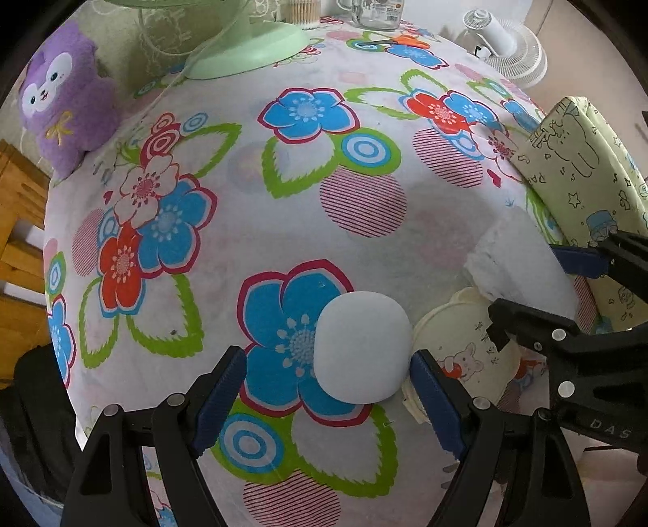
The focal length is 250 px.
Question: How far away from the viewer does the surface at x=514, y=320 sit (inches)? A rough figure will do. Write numbers in words.
Answer: four inches

Question: From the camera, how far is the surface at x=404, y=237 (inches)? A rough figure will do. Write numbers in words.
Answer: six inches

Question: What's the range from the camera to the surface at x=371, y=454 (inches)? A rough figure will do. Write numbers in words.
Answer: four inches

Question: Which object, the surface at x=292, y=288 or the surface at x=460, y=428, has more distance to the camera?
Answer: the surface at x=292, y=288

Question: Is it more than 3 inches from the camera to the surface at x=487, y=179?
Answer: yes

Question: Along the viewing direction, how far away is the surface at x=467, y=155 (inches)? A rough figure will do. Write numbers in words.
Answer: six inches

